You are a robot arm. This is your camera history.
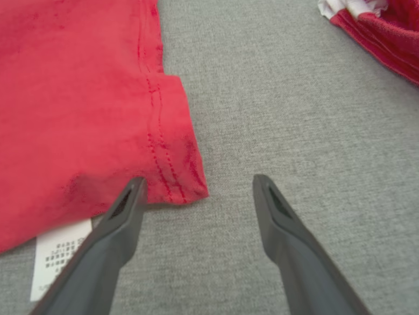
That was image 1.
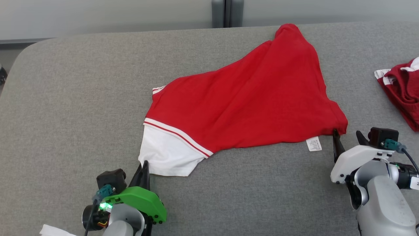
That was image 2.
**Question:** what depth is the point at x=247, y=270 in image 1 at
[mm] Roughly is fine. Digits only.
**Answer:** 109

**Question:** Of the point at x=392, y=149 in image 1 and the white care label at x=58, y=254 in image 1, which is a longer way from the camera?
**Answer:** point at x=392, y=149 in image 1

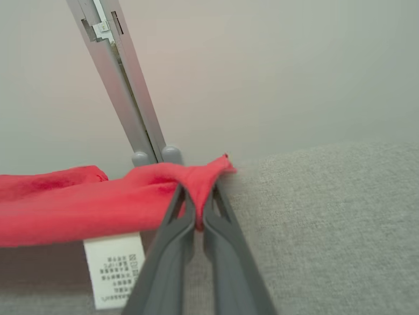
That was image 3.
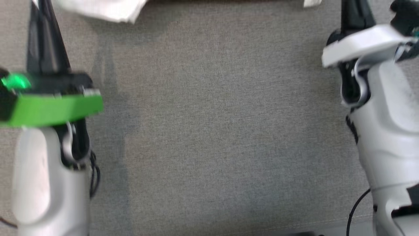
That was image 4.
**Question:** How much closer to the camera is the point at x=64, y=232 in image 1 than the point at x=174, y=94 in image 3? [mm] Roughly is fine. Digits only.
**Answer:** 383

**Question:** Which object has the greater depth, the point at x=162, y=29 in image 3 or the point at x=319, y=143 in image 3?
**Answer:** point at x=319, y=143 in image 3

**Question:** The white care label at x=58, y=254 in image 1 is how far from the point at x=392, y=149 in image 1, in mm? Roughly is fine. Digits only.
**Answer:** 168

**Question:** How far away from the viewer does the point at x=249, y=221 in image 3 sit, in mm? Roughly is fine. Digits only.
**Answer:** 191

